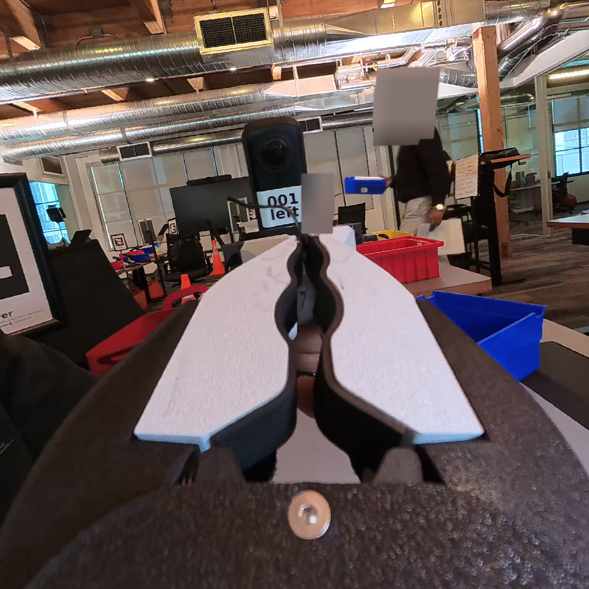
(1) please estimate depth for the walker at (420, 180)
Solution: That's 2427 millimeters.
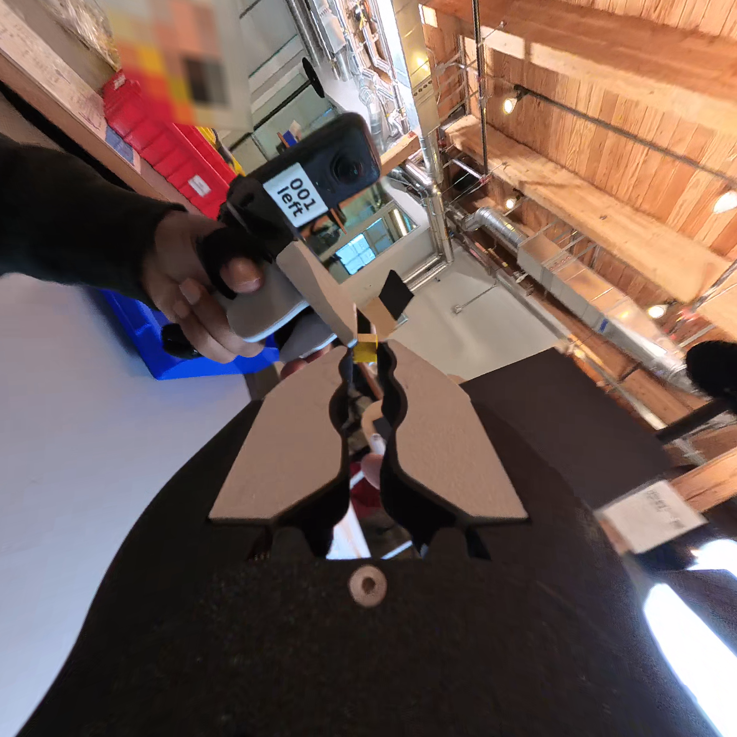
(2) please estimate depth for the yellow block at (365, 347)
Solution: That's 139 millimeters.
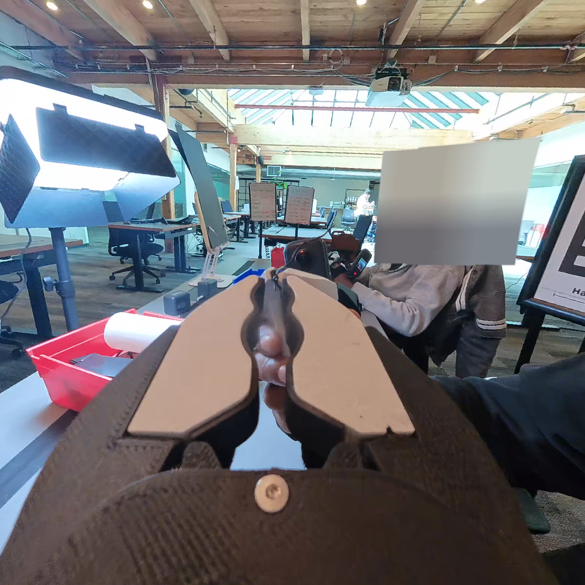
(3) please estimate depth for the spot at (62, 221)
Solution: That's 555 millimeters.
